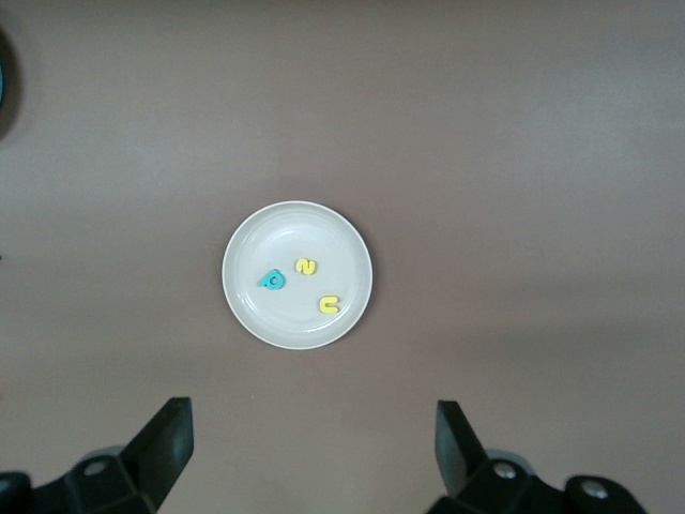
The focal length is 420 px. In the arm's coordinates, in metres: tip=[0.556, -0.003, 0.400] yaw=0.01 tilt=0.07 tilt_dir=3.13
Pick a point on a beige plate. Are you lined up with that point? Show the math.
Beige plate: at (288, 231)
Going straight down, the gripper lands at: (353, 269)
Error right in the image ≈ -0.087 m
Error up in the image ≈ 0.051 m
Image right, in the arm's axes = (cos(yaw), sin(yaw)) = (cos(0.01), sin(0.01)) = (1.000, 0.010)
Image up, in the arm's axes = (-sin(yaw), cos(yaw)) = (-0.010, 1.000)
Move = error right × image right + error up × image up = -0.087 × (1.000, 0.010) + 0.051 × (-0.010, 1.000) = (-0.088, 0.050) m
New position = tip + move = (0.556, -0.003) + (-0.088, 0.050) = (0.468, 0.047) m
Distance to move = √((-0.088)² + 0.050²) = 0.101 m
Lined up (within 0.02 m)? 0.101 ≥ 0.02, so no
